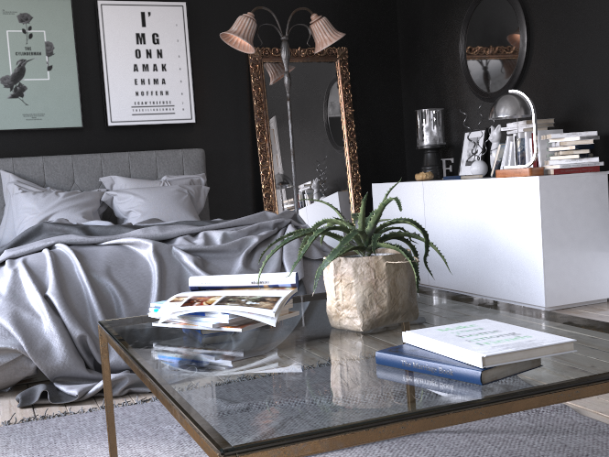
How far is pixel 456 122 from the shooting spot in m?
7.15

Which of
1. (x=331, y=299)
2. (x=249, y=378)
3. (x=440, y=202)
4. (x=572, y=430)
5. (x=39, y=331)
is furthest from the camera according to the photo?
(x=440, y=202)

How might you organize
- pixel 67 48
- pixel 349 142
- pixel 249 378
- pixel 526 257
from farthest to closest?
pixel 349 142 → pixel 67 48 → pixel 526 257 → pixel 249 378

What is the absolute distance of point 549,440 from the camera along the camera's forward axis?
9.18ft

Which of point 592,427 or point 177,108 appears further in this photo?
point 177,108

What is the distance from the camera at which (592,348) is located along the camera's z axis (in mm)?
1715

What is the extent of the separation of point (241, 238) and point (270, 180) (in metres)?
2.78

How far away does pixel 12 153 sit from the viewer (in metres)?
6.73

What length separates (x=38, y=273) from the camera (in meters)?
4.29

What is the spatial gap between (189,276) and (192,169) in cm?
274

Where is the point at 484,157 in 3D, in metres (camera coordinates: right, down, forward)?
(1.51, -0.60, 6.79)

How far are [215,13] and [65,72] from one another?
4.72ft

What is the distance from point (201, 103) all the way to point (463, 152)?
2.36m

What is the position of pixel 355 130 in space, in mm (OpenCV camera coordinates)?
(497, -947, 7853)

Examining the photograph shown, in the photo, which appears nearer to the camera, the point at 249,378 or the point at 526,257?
the point at 249,378

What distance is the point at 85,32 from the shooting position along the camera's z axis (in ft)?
22.7

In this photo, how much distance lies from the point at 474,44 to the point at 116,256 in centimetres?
373

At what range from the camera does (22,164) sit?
6612 mm

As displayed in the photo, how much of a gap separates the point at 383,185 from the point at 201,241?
2.78 metres

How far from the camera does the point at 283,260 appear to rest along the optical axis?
464 cm

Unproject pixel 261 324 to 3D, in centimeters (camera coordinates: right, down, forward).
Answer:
(-11, 25, 212)

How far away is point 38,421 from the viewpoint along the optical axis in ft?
11.5

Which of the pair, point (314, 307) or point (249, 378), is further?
point (314, 307)
